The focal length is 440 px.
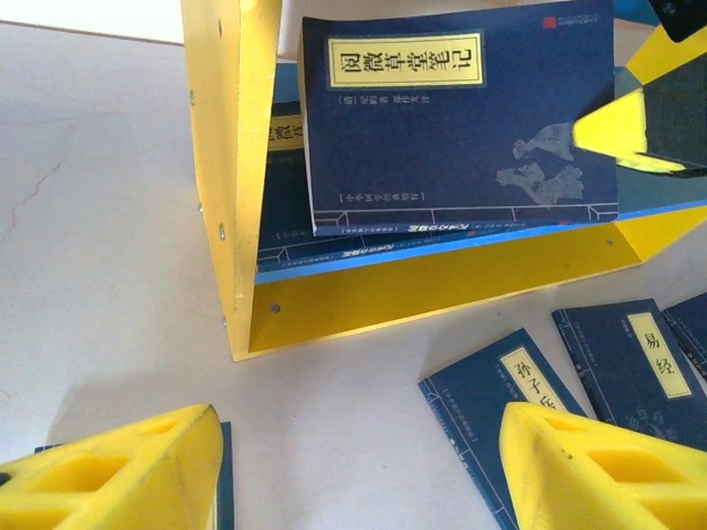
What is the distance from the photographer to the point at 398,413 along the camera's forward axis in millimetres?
375

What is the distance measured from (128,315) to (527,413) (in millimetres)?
362

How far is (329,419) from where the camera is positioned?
35.9 centimetres

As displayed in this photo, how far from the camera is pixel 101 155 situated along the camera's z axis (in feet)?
1.466

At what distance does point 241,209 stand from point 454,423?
0.276 meters

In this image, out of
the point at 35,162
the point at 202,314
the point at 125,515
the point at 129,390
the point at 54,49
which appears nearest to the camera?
the point at 125,515

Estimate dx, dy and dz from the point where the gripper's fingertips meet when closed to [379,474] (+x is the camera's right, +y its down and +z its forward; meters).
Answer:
(0.019, 0.133, 0.252)

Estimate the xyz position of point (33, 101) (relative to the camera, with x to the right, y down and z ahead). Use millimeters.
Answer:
(-346, -177, 464)

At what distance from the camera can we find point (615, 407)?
1.374 feet

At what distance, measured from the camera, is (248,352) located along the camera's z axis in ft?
1.179

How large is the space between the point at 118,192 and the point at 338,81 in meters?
0.288

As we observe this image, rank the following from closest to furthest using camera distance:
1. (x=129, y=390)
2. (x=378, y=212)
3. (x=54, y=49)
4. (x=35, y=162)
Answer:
(x=378, y=212)
(x=129, y=390)
(x=35, y=162)
(x=54, y=49)

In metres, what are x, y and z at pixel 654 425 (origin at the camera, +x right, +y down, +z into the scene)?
(0.292, 0.157, 0.418)

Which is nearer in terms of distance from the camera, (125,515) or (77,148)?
(125,515)

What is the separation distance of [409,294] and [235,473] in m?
0.220

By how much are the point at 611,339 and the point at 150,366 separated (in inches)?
17.82

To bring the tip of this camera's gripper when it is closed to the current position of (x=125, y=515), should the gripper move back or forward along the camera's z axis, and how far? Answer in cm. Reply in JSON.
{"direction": "back", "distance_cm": 3.5}

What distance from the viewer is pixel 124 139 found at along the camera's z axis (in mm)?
464

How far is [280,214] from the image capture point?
254 mm

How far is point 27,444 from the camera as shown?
30.3cm

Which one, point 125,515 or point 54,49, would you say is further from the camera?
point 54,49

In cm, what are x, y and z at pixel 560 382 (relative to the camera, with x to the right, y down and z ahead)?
(19.8, 11.3, 41.4)

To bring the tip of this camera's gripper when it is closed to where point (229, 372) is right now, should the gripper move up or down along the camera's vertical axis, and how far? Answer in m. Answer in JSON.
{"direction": "down", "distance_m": 0.055}

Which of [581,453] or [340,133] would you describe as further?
[340,133]

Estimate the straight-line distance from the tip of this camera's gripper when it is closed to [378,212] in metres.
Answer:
0.164

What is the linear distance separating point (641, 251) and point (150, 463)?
0.614 meters

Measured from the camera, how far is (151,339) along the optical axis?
0.360 m
